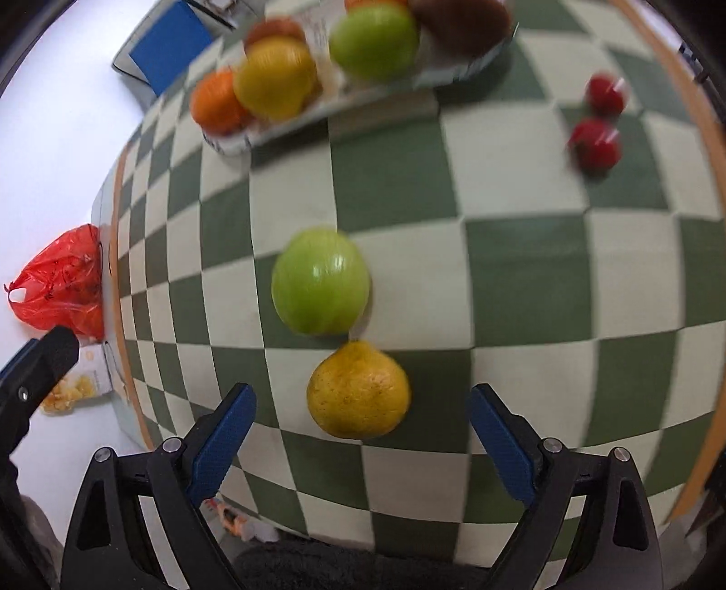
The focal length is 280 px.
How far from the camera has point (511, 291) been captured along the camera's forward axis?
153 millimetres

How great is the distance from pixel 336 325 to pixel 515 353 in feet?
0.373

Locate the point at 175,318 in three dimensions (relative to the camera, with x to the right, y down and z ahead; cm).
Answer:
(-23.9, 1.3, 30.4)

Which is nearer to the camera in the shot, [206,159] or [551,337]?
[551,337]

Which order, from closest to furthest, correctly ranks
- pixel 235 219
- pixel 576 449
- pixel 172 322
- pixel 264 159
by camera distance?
pixel 576 449, pixel 264 159, pixel 235 219, pixel 172 322

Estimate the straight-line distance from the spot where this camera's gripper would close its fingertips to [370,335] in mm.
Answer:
69

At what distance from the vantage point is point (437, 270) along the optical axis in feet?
0.561

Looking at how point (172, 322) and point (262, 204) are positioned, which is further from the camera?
point (172, 322)

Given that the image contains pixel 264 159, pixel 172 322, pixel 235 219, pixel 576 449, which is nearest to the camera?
pixel 576 449

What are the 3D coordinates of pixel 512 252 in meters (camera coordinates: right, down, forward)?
(0.093, -0.034, 0.150)

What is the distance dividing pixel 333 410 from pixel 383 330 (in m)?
0.067

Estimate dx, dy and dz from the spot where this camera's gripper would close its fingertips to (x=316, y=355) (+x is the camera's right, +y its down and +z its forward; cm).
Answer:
(-3.6, 0.1, 8.7)

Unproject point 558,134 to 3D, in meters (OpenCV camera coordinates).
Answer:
(0.130, -0.114, 0.123)

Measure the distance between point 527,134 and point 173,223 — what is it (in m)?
0.382

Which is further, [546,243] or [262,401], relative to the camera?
[262,401]

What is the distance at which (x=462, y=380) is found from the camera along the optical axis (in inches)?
6.78

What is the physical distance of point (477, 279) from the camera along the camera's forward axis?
161mm

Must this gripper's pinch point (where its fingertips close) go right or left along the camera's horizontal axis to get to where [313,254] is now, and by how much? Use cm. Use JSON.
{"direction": "left", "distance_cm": 2.7}

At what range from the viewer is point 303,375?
224mm

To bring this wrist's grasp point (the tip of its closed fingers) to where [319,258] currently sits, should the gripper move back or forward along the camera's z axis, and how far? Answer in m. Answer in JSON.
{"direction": "forward", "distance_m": 0.021}

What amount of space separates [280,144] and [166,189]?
220 mm

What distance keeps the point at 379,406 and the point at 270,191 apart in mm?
190

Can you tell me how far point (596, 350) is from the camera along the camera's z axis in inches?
5.16

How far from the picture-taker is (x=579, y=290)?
0.439 feet

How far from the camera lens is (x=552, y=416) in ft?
0.483

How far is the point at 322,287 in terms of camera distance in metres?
0.153

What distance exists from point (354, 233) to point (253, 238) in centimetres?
9.8
